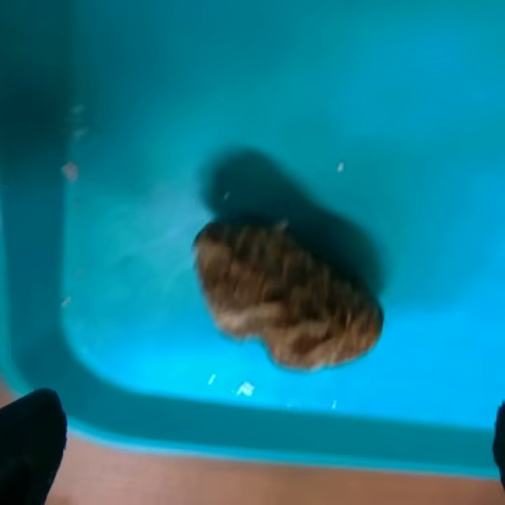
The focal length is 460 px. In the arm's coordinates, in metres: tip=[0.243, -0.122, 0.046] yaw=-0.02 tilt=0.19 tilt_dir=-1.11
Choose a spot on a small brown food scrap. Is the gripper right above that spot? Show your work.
Small brown food scrap: at (282, 300)
Spot straight below the gripper: (270, 338)
Error right in the image ~ 0.003 m
Error up in the image ~ 0.010 m
Image right, in the arm's axes = (cos(yaw), sin(yaw)) = (cos(-0.02), sin(-0.02)) = (1.000, -0.020)
Image up, in the arm's axes = (-sin(yaw), cos(yaw)) = (0.020, 1.000)
Move = error right * image right + error up * image up = 0.003 * (1.000, -0.020) + 0.010 * (0.020, 1.000) = (0.003, 0.010) m
Goal = tip + move = (0.243, -0.122) + (0.003, 0.010) = (0.246, -0.112) m
Distance to move = sqrt(0.003**2 + 0.010**2) = 0.010 m
Lined up (within 0.02 m)? 0.010 < 0.02, so yes
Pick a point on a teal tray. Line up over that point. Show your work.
Teal tray: at (484, 138)
Spot straight below the gripper: (270, 338)
Error right in the image ~ 0.058 m
Error up in the image ~ 0.038 m
Image right, in the arm's axes = (cos(yaw), sin(yaw)) = (cos(-0.02), sin(-0.02)) = (1.000, -0.020)
Image up, in the arm's axes = (-sin(yaw), cos(yaw)) = (0.020, 1.000)
Move = error right * image right + error up * image up = 0.058 * (1.000, -0.020) + 0.038 * (0.020, 1.000) = (0.059, 0.037) m
Goal = tip + move = (0.243, -0.122) + (0.059, 0.037) = (0.302, -0.085) m
Distance to move = sqrt(0.059**2 + 0.037**2) = 0.070 m
Lined up before the move (within 0.02 m)? 0.070 >= 0.02, so no
